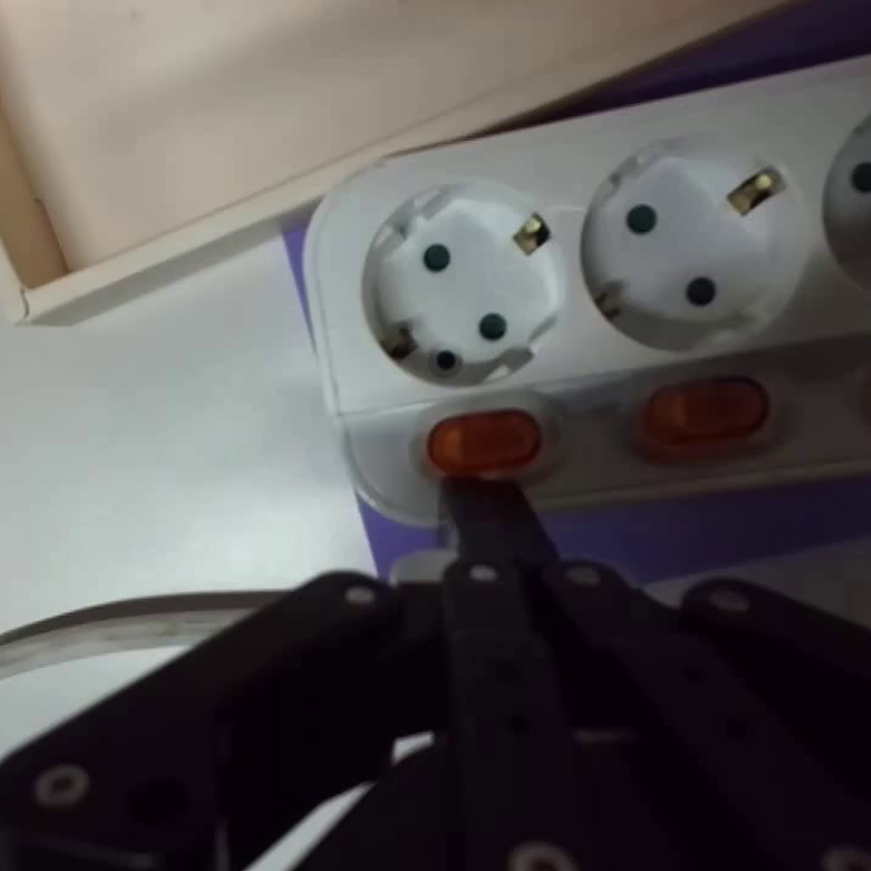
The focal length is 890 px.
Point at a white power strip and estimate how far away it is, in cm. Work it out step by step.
Position in the image: (704, 274)
Endpoints: (693, 95), (742, 485)
Size in pixels = √((742 - 693)² + (485 - 95)²) = 393 px
Real size ≈ 7.2 cm
Distance from the camera = focal length · real size / size in pixels = 890 · 7.2 / 393 = 16.3 cm
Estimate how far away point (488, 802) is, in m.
0.076
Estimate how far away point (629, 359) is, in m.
0.167
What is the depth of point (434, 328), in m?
0.190
